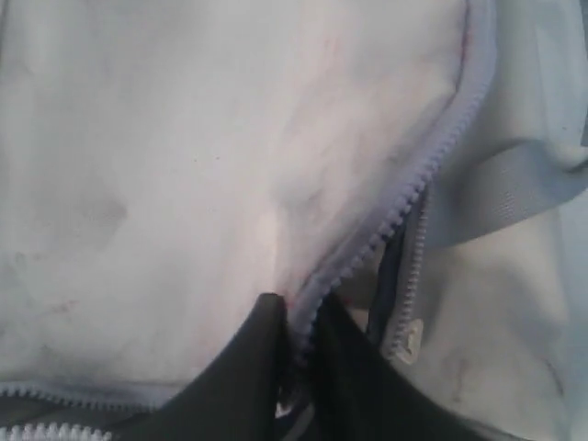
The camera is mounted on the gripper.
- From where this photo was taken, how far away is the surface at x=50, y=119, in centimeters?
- Roughly 18.0cm.
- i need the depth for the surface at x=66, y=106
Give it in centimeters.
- That's 18.2cm.
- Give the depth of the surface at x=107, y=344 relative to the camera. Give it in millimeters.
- It's about 170mm away.
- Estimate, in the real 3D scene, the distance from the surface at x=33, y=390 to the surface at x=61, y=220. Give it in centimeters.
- They're about 6.1cm apart.
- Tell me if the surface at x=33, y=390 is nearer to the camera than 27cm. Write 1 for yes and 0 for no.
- 1
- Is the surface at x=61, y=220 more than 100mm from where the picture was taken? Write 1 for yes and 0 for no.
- 1
